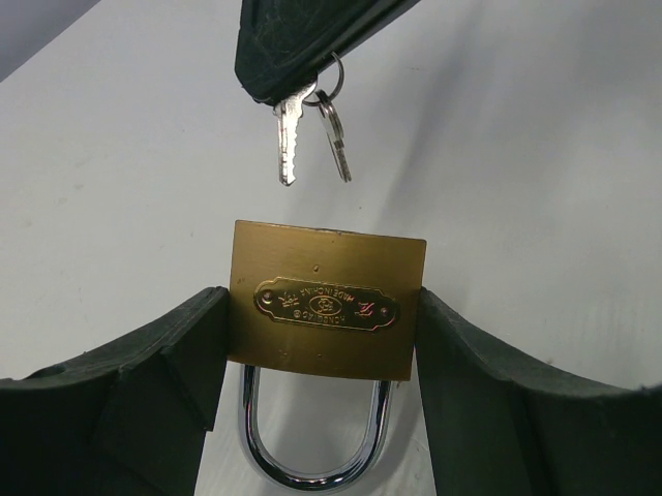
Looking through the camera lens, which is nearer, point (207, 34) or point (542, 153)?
point (542, 153)

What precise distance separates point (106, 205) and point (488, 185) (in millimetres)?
273

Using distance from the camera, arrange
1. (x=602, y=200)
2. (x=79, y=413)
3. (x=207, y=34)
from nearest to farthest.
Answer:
(x=79, y=413) → (x=602, y=200) → (x=207, y=34)

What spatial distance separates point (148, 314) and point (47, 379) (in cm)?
18.2

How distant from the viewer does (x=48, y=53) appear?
0.49m

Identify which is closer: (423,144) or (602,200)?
(602,200)

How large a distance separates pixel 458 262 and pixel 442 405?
0.390ft

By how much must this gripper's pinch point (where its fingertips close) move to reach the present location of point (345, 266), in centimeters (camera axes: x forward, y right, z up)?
(-1.3, 0.8, 1.1)

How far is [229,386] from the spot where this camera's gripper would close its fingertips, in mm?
89

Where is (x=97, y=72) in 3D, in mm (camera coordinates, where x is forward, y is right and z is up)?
(431, -256, 193)

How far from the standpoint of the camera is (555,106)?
256 millimetres

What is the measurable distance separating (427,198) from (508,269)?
0.206 ft

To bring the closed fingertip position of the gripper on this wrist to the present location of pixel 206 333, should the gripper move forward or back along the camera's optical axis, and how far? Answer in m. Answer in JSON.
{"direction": "back", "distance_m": 0.033}

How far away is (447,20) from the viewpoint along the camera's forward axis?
0.34 m

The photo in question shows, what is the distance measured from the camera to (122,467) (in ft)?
0.24

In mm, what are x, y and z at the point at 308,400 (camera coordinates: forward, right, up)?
(190, -13, -70)

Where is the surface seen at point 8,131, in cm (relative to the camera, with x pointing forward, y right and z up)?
(40.3, -32.9, 12.1)

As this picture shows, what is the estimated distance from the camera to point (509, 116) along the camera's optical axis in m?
0.26

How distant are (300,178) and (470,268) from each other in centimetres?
12.7

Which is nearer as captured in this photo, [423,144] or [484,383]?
[484,383]

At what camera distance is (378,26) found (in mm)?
121

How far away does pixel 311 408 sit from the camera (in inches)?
7.40

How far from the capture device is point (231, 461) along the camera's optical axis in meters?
0.18

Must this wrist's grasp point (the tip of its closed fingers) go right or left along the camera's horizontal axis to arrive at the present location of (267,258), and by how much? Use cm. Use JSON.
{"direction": "left", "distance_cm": 1.9}

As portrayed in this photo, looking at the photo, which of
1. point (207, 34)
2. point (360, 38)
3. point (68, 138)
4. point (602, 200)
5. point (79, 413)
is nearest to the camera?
point (79, 413)

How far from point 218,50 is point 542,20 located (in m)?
0.29

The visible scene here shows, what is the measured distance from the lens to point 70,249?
0.939 ft
